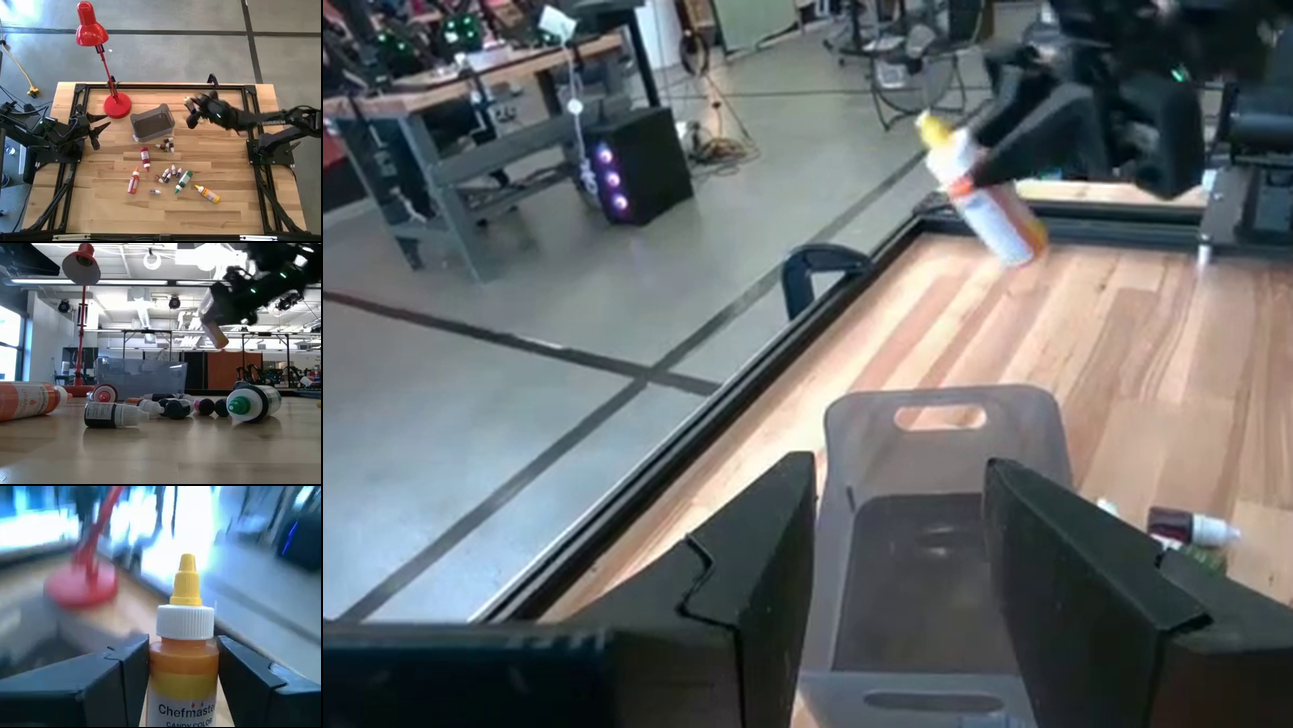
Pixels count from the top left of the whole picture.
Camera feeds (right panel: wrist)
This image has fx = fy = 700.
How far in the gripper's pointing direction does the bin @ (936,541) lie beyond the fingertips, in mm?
About 274 millimeters, forward only.
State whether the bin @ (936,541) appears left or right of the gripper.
The answer is right.
